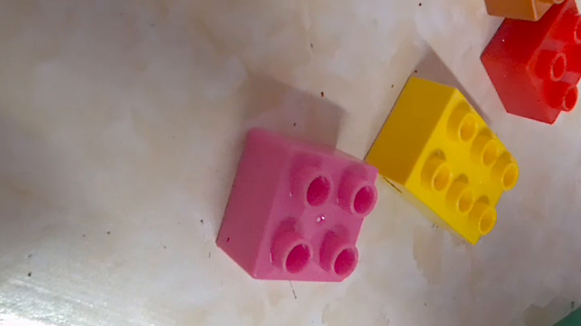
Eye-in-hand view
- Looking at the picture, what's the actual width of the yellow brick located at [445, 156], in centimetres? Digits only.
= 3.0
- Which of the loose pink brick located at [297, 206] and the yellow brick located at [445, 156] is at the greater distance from the camera?
= yellow brick
